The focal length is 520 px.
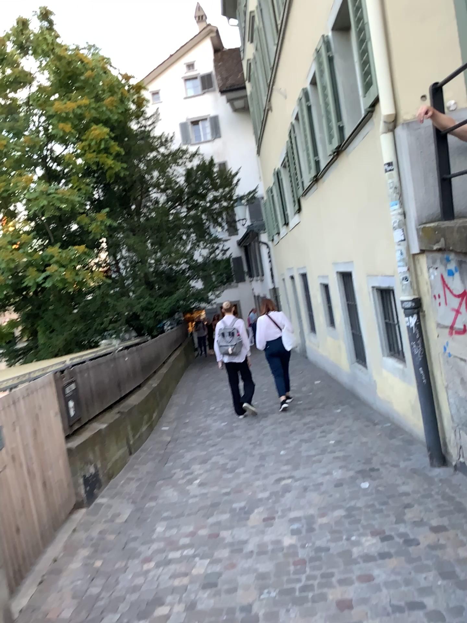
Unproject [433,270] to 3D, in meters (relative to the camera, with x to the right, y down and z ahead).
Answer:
(1.53, -0.26, 3.94)

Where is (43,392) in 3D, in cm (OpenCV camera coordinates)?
(-152, 70, 418)

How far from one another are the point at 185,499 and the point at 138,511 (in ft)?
1.30

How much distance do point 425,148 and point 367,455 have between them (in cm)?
267

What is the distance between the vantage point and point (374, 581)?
2693 mm

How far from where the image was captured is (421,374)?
4.19m

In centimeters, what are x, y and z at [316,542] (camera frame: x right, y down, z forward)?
(52, 148, 323)

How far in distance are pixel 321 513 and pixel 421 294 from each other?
5.97 ft

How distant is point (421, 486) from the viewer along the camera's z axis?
12.4ft

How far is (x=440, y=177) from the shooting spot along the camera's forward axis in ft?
12.5

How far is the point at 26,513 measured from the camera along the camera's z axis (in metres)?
3.54

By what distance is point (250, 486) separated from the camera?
14.5ft

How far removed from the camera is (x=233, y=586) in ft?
9.55

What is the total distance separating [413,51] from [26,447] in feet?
13.2

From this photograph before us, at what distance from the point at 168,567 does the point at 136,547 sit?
1.50 ft

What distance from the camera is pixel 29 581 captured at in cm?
337

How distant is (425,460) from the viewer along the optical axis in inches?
167
